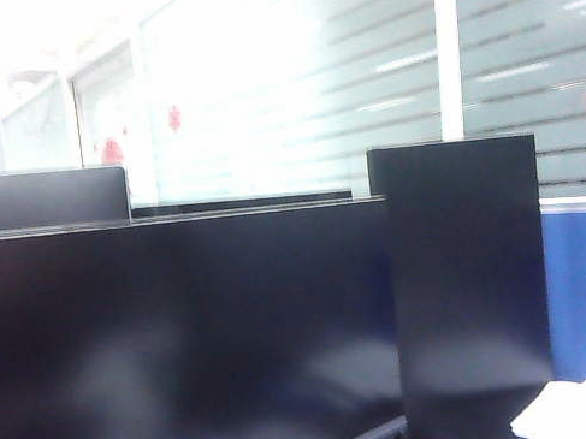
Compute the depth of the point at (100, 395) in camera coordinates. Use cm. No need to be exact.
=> about 55cm
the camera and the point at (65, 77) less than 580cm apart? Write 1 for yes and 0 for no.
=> 1
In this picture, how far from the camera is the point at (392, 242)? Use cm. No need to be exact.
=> about 84cm
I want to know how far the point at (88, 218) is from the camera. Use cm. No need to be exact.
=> about 90cm
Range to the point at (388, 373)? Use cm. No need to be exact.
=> about 83cm
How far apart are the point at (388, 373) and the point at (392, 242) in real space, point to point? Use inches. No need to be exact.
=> about 8in
